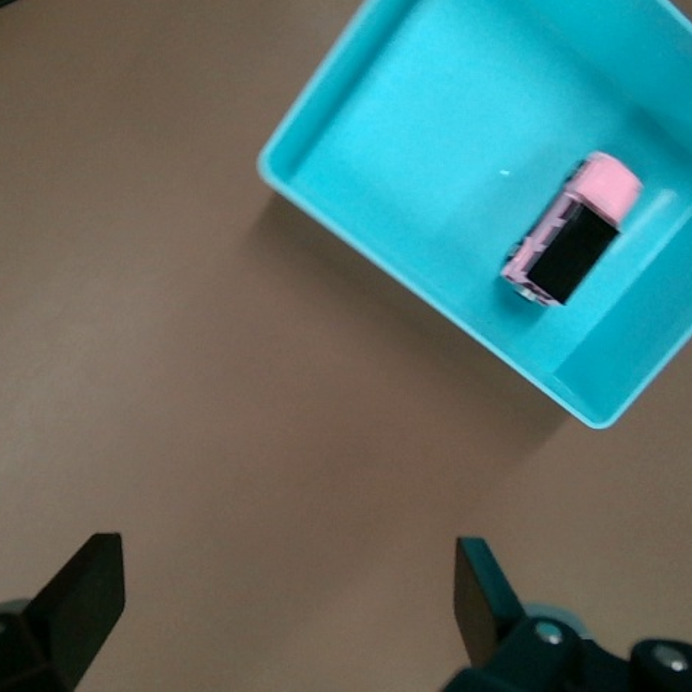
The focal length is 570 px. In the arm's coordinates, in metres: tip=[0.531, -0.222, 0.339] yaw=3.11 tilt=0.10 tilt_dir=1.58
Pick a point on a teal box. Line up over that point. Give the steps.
Teal box: at (454, 106)
Going straight down, the gripper lands at: (314, 331)
Error right in the image ≈ 0.114 m
Error up in the image ≈ 0.182 m
Image right, in the arm's axes = (cos(yaw), sin(yaw)) = (cos(3.11), sin(3.11)) = (-1.000, 0.032)
Image up, in the arm's axes = (-sin(yaw), cos(yaw)) = (-0.032, -1.000)
Move = error right × image right + error up × image up = 0.114 × (-1.000, 0.032) + 0.182 × (-0.032, -1.000) = (-0.120, -0.178) m
New position = tip + move = (0.531, -0.222) + (-0.120, -0.178) = (0.411, -0.400) m
Distance to move = √((-0.120)² + (-0.178)²) = 0.215 m
Lined up already (within 0.02 m)? 0.215 ≥ 0.02, so no
